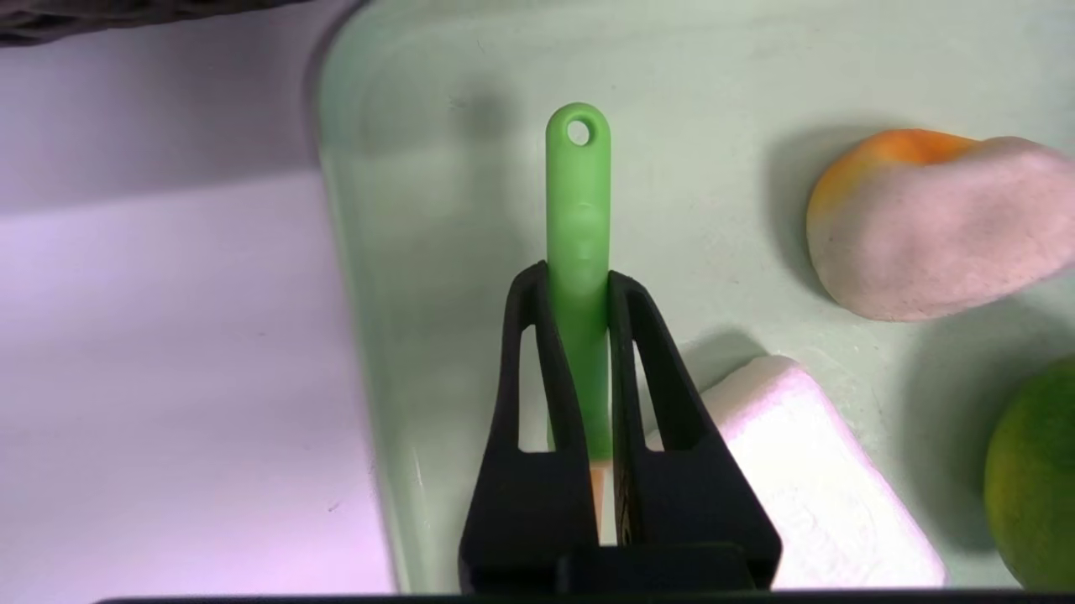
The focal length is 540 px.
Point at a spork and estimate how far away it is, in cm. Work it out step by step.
Position in the image: (579, 193)
Endpoints: (549, 282), (606, 282)
Span in the image = 606 - 549 = 57 px
True span: about 1.5 cm
Distance from the camera = focal length * true span / span in the image = 540 * 1.5 / 57 = 14.2 cm
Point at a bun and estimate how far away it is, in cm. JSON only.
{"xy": [932, 221], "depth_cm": 12.9}
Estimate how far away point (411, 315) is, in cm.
16.8
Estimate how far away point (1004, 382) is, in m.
0.175
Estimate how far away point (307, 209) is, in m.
0.166
